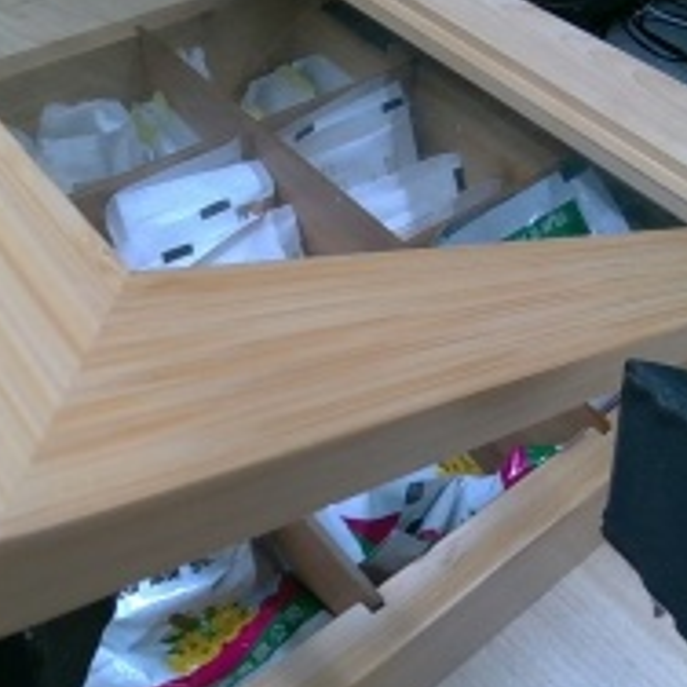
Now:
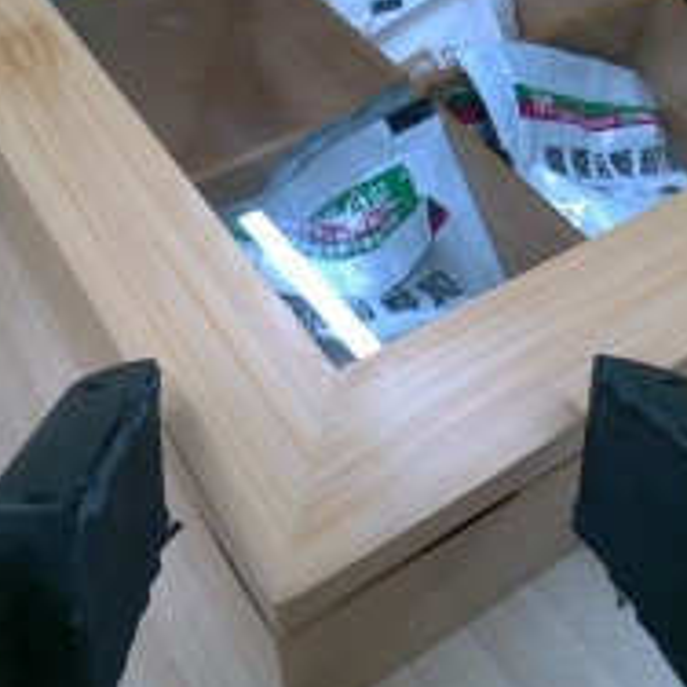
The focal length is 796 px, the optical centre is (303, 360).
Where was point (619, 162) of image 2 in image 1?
hidden
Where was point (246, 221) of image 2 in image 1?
hidden
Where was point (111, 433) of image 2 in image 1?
on the gripper
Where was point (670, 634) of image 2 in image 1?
on the gripper
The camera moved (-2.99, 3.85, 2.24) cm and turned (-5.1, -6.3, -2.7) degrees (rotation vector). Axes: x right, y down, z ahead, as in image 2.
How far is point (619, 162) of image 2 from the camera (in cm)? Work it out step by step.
In image 1: hidden, so can't triangulate
Estimated depth ≈ 18.0 cm
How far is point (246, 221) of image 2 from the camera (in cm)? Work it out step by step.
In image 1: hidden, so can't triangulate
Estimated depth ≈ 14.7 cm
